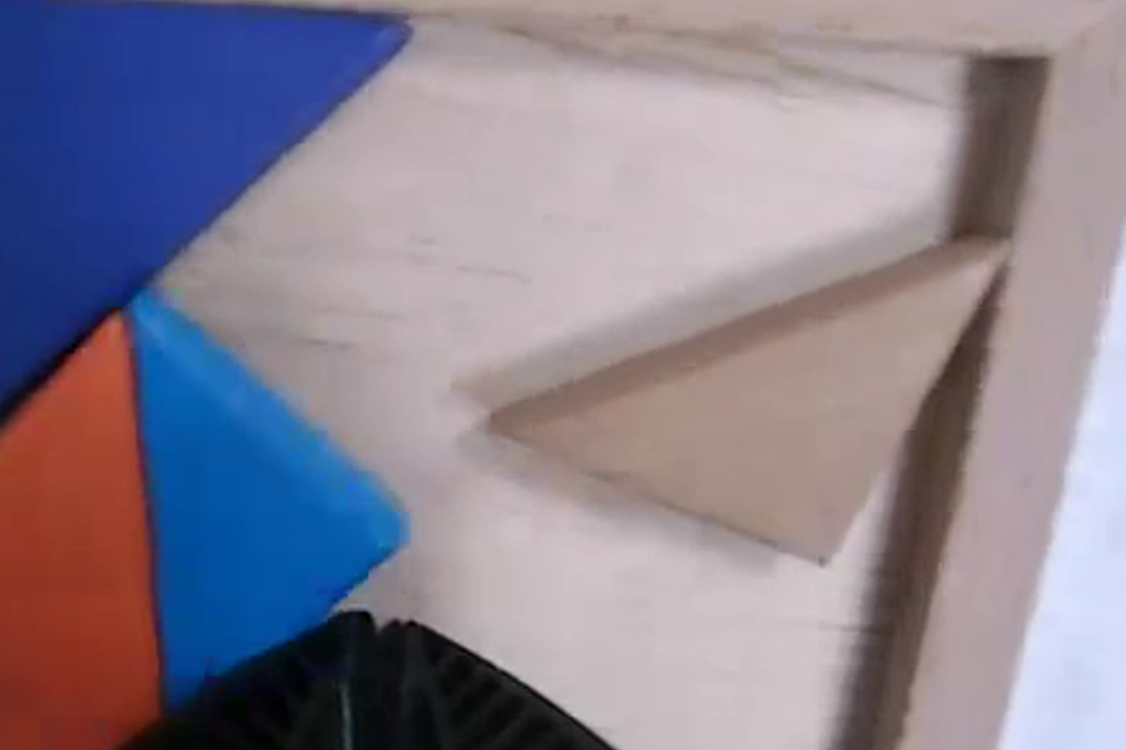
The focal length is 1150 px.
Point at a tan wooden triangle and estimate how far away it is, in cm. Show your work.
Pixel: (758, 426)
Opposite edges: (742, 317), (830, 555)
Span in the image = √((830 - 742)² + (555 - 317)²) = 254 px
Real span ≈ 2.6 cm
Depth = focal length · real span / span in the image = 1150 · 2.6 / 254 = 11.8 cm
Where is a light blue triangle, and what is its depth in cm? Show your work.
Pixel: (269, 523)
Opposite edges: (149, 500), (373, 479)
Span in the image = √((373 - 149)² + (500 - 479)²) = 225 px
Real span ≈ 2.3 cm
Depth = focal length · real span / span in the image = 1150 · 2.3 / 225 = 11.8 cm
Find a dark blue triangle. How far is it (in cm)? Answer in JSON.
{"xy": [55, 139], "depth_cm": 10.7}
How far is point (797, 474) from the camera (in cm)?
11.6
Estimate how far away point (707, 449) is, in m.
0.116
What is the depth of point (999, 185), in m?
0.109
